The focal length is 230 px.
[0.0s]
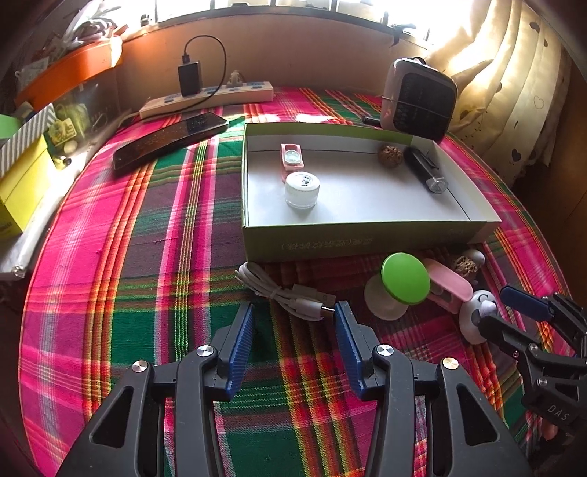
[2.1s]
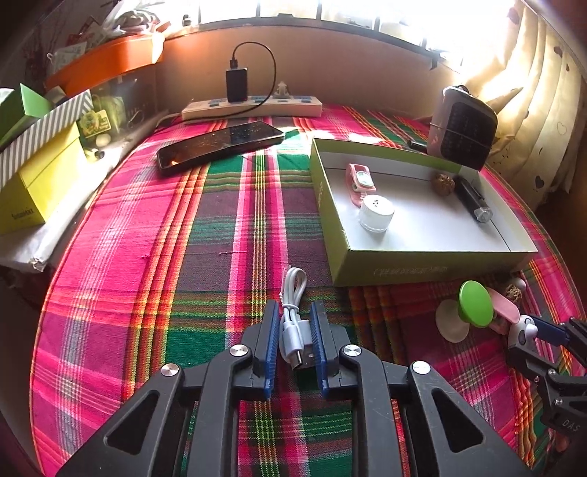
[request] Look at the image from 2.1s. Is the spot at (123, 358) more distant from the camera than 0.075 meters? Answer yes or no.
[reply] Yes
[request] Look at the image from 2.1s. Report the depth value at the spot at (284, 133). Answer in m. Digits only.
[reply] 0.27
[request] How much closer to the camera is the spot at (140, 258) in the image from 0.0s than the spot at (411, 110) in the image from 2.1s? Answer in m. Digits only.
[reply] 0.32
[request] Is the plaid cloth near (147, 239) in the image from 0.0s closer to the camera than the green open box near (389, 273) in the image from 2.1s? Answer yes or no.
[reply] No
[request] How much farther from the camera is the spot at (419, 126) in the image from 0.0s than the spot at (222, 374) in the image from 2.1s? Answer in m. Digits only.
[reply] 0.20
